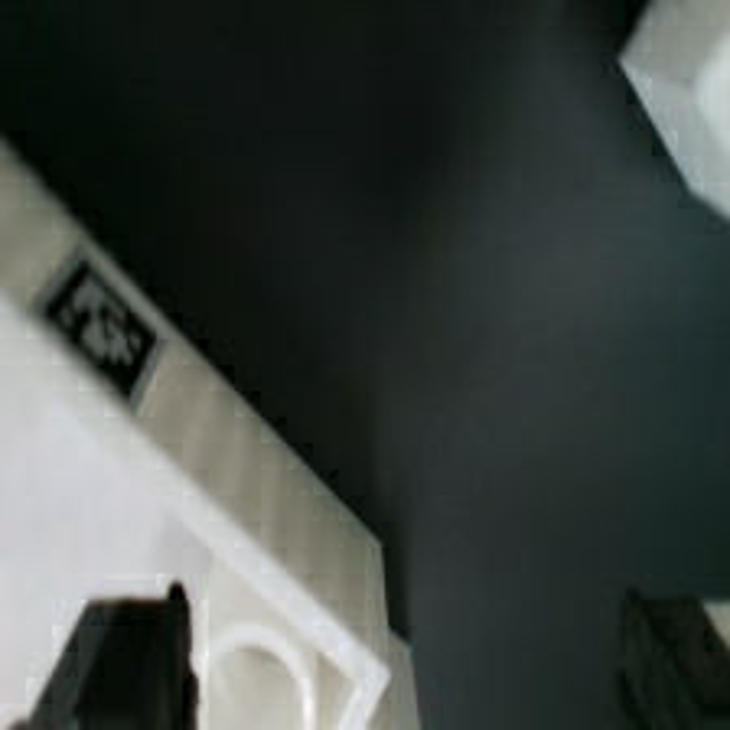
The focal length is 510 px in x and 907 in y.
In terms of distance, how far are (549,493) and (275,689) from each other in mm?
88

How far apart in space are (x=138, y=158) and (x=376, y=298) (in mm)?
64

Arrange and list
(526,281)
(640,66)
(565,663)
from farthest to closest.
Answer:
(565,663), (526,281), (640,66)

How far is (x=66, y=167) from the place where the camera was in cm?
12.9

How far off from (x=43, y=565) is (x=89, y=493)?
2.0 centimetres

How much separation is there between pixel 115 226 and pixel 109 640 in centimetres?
7.8

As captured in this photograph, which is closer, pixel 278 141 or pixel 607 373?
pixel 278 141

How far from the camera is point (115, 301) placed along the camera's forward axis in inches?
5.09

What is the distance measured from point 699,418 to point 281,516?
0.125 meters

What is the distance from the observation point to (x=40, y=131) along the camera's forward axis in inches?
4.99

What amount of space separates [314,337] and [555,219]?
0.068 metres

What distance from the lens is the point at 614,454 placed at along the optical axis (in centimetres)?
15.7

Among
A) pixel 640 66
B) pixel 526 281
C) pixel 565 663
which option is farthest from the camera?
pixel 565 663

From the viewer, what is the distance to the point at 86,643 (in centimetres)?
7.3

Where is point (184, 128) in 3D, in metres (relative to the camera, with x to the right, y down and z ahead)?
(-0.046, -0.032, 0.129)

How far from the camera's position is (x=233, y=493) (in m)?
0.124

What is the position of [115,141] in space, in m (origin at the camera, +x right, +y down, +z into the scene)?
(-0.063, -0.030, 0.128)

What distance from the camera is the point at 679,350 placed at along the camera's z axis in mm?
151

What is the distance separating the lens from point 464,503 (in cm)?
15.8

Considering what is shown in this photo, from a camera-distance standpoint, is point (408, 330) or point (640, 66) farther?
point (408, 330)

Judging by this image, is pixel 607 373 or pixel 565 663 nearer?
pixel 607 373

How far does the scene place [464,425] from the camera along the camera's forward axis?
15.2cm

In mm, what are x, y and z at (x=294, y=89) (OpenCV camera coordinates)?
(-19, -38, 128)
